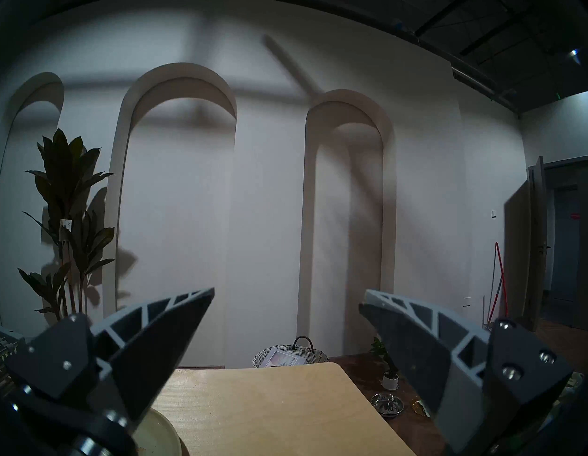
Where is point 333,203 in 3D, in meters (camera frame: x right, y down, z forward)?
(0.332, -0.201, 1.887)

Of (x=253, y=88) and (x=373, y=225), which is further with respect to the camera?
(x=373, y=225)

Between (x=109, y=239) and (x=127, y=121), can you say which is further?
(x=127, y=121)

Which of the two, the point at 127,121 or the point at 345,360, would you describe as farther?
the point at 345,360

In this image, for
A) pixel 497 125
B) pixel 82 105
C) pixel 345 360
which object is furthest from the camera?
pixel 497 125

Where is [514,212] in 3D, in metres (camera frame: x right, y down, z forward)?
(2.963, -0.204, 2.592)

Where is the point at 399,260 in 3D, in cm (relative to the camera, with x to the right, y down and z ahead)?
(85.9, 26.5, 180.6)

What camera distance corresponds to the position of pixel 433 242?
1.903m

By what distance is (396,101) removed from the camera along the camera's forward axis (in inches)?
73.42

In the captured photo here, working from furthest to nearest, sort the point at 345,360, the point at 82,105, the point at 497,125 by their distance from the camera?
the point at 497,125 → the point at 345,360 → the point at 82,105

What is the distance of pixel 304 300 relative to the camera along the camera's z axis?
1.794 metres

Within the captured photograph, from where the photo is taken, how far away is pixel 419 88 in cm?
194.7

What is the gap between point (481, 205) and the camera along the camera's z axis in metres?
2.389

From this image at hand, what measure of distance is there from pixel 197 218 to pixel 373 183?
4.883ft

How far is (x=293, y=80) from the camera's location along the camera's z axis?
63.93 inches

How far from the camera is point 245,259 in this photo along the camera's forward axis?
4.943 feet

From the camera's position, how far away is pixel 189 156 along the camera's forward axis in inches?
63.05

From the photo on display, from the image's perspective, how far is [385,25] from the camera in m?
1.853

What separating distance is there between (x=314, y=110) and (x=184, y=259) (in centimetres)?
157.7

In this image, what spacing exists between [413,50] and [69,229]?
318.4 cm

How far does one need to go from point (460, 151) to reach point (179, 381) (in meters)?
2.698

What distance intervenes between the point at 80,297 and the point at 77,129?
110.1 cm

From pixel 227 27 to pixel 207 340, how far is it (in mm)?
2380
